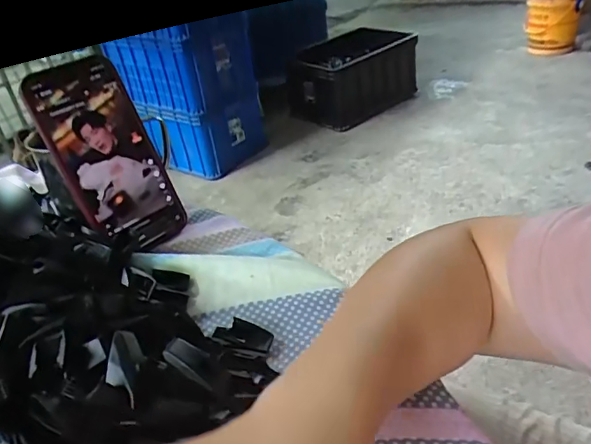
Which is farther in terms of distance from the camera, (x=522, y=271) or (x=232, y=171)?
(x=232, y=171)

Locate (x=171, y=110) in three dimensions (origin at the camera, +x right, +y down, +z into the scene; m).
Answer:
(-0.597, -0.537, 2.403)

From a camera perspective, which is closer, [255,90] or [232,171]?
[232,171]

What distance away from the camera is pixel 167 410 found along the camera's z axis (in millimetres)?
255

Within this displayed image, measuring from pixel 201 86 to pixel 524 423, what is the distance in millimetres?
2144

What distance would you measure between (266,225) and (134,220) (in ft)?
5.185

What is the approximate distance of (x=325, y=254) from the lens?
175.8 cm

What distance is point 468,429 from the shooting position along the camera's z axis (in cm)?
25.7

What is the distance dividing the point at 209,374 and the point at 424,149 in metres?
2.284

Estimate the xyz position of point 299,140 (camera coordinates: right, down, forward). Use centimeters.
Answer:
(2.3, -45.9, 282.0)

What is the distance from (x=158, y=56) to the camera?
2266mm

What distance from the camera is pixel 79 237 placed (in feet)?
1.225

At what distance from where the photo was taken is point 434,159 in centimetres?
227.5

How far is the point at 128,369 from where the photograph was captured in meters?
0.261

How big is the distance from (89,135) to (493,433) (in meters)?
0.430

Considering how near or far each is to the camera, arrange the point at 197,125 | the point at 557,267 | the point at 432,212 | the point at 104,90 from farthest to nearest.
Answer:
the point at 197,125 → the point at 432,212 → the point at 104,90 → the point at 557,267

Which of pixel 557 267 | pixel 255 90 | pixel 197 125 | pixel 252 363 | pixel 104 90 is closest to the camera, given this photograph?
pixel 557 267

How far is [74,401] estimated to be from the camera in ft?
0.812

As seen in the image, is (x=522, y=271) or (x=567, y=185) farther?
(x=567, y=185)

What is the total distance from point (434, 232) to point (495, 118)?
102.55 inches

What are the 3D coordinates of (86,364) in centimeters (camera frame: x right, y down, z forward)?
(-11.2, 7.6, 26.9)

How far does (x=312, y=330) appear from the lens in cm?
32.9

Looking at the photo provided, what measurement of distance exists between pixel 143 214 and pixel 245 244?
0.305 feet
